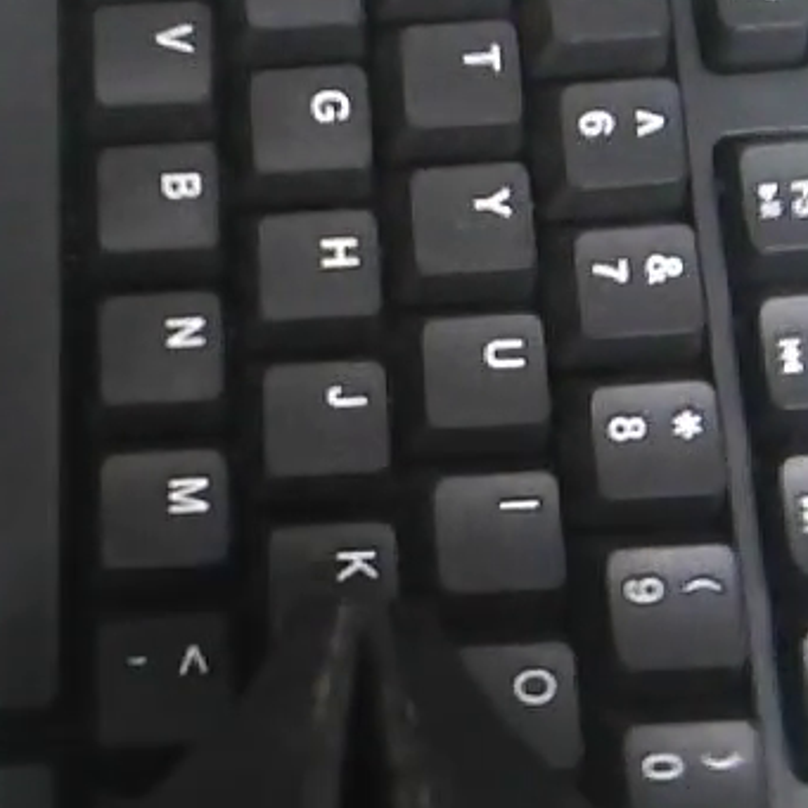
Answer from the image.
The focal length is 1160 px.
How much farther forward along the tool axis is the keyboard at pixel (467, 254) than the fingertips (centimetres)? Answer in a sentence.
To be level with the keyboard at pixel (467, 254), the gripper must still advance 3.8 cm.
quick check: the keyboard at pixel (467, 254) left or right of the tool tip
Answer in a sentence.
To center on the keyboard at pixel (467, 254), the arm must translate right.
